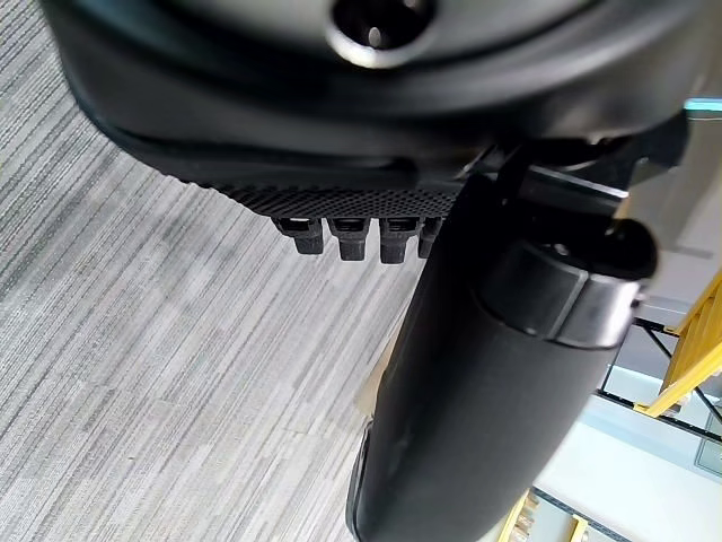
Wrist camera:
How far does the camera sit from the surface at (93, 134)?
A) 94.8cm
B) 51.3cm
B
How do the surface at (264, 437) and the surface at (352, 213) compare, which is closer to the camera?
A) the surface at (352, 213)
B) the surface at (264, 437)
A
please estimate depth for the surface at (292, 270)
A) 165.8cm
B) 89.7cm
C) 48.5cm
B
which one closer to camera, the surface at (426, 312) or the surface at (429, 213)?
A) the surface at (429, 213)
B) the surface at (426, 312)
B
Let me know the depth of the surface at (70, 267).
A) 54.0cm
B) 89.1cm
A
